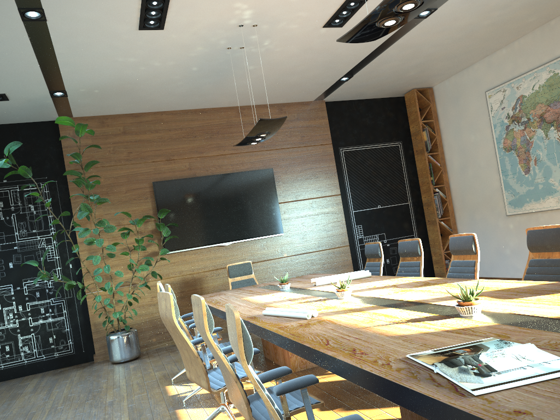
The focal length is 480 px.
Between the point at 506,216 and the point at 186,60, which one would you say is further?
the point at 506,216

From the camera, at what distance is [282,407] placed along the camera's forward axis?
8.43 ft

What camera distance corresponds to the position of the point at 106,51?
17.5 feet

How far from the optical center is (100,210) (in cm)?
743

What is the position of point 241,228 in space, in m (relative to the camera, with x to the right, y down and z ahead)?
(-0.64, -0.06, 8.05)

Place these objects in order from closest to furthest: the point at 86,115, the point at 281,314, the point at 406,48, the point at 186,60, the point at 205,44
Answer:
the point at 281,314 < the point at 205,44 < the point at 186,60 < the point at 406,48 < the point at 86,115

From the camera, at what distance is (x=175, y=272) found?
7.73m

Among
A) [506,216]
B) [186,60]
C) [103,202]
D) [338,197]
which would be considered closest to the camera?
[186,60]

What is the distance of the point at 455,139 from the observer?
877 cm

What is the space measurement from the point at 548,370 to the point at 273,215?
22.4 feet

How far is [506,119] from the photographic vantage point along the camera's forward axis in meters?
7.61

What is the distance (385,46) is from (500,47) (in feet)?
7.08

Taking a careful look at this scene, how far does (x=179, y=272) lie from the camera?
7.75 m

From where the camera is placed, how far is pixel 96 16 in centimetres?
455

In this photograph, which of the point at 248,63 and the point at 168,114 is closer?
the point at 248,63

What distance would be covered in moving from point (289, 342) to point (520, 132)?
6261 mm

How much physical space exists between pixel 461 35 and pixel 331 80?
6.53 ft

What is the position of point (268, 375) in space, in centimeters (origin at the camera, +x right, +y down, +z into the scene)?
(-6, 75, 253)

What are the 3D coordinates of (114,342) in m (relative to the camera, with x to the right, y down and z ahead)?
(-2.33, 1.54, 6.79)

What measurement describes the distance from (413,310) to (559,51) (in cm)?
556

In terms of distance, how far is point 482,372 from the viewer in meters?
1.62

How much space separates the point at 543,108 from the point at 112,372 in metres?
7.02

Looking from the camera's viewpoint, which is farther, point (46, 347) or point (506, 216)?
point (506, 216)
